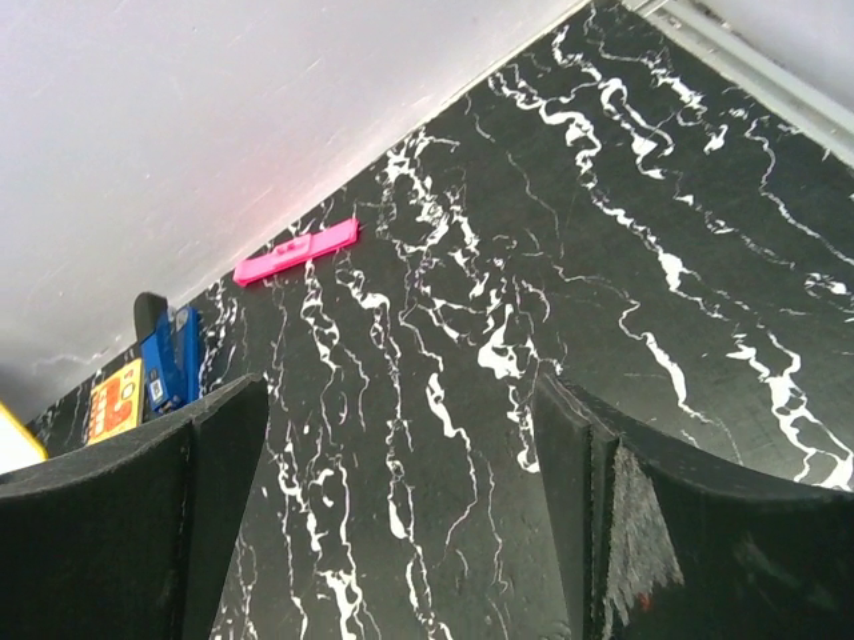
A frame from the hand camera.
the pink bar left-right relation to gripper	left
fingertip approach offset of the pink bar	32 centimeters
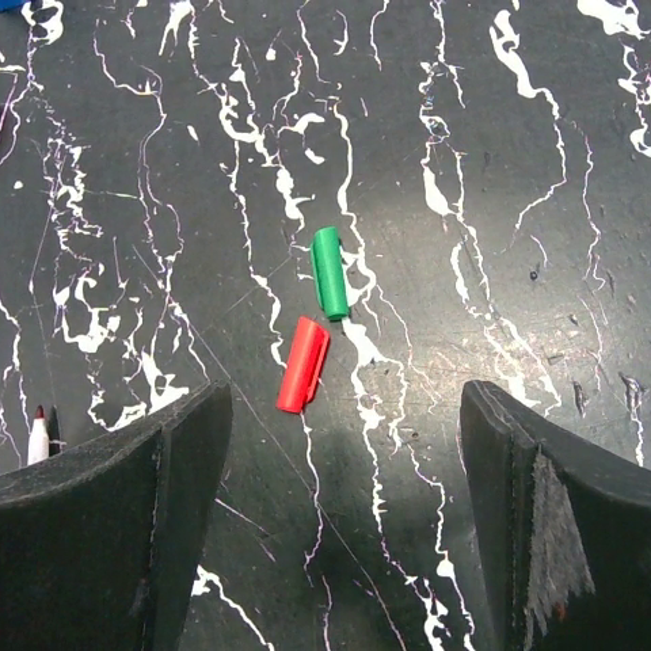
the green cap seen at (326, 258) left-right relation to gripper	left
fingertip approach offset of the green cap seen at (326, 258)	10 centimeters
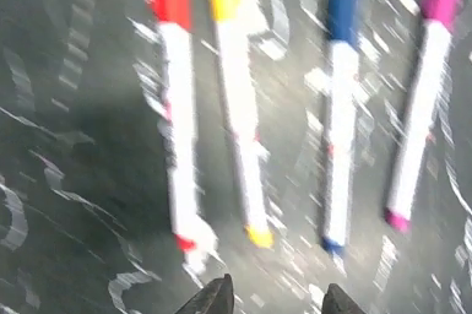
the blue-capped pen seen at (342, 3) left-right relation to gripper	right
fingertip approach offset of the blue-capped pen	14 centimeters
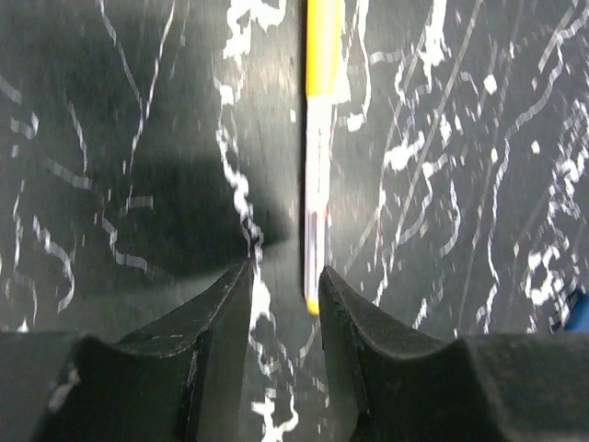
the yellow cap seen at (317, 31) left-right relation to gripper	right
fingertip approach offset of the yellow cap seen at (317, 31)	6 centimeters
